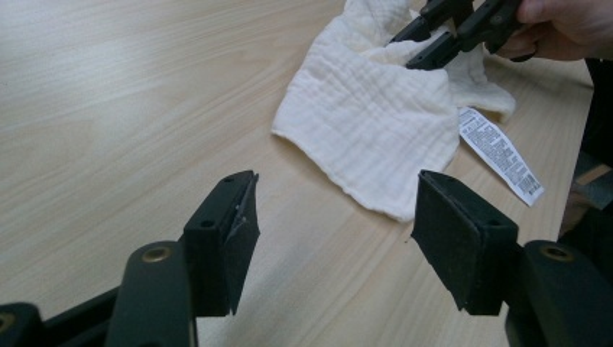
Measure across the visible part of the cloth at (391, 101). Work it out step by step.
Actual size ~ 14.0 cm
Opposite edges: (315, 39), (453, 153)
Apparent size = sqrt((453 - 315)**2 + (153 - 39)**2) = 179 px
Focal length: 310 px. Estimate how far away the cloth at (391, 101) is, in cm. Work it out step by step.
Depth = focal length * actual size / apparent size = 310 * 14.0 / 179 = 24.2 cm
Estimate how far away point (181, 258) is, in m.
0.066
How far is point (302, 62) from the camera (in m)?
0.246
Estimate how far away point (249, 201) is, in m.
0.092
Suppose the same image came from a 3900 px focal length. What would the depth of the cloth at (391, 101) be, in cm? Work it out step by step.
Depth = focal length * actual size / apparent size = 3900 * 14.0 / 179 = 305.0 cm
